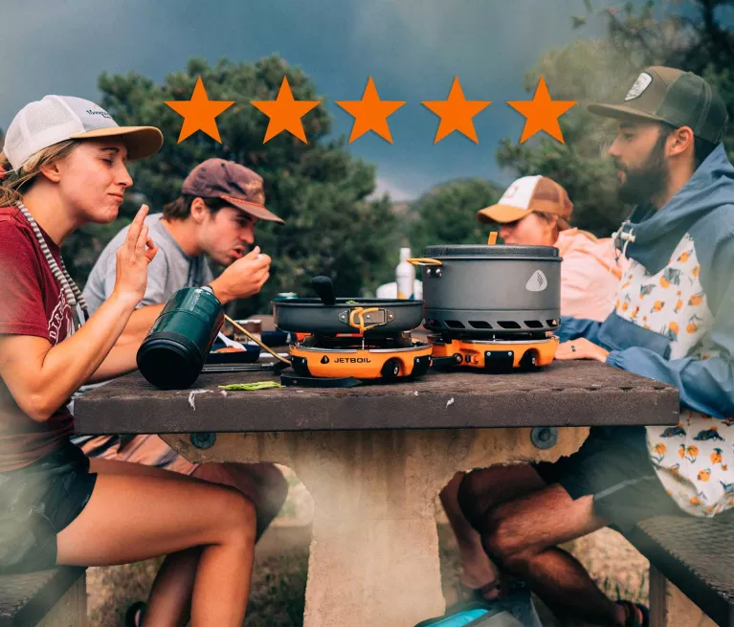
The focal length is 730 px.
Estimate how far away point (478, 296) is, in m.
1.39
